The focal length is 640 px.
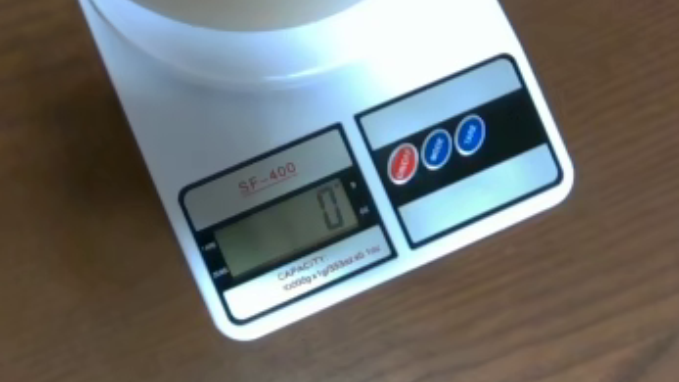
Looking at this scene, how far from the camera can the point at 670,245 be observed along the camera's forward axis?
27.4cm

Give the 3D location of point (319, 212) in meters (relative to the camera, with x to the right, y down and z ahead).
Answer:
(-0.008, 0.008, 0.240)

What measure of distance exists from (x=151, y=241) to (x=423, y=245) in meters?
0.11

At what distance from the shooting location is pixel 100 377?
23.3cm

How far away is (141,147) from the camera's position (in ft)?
0.76

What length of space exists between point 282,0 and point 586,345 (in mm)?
181

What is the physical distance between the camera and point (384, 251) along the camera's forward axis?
0.795ft

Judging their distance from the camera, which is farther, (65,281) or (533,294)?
(533,294)

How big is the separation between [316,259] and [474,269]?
0.219ft

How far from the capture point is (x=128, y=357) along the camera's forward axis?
23.6 cm

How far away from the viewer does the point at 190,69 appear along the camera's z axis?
0.755 feet

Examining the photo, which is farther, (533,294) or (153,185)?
(533,294)

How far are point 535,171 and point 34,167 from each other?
0.651 ft

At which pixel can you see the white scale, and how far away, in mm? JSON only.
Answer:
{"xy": [451, 165], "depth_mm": 251}

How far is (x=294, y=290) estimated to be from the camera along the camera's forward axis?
0.23 meters

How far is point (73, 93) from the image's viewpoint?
10.01 inches

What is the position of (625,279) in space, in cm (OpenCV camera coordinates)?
(11.3, 3.6, 26.9)
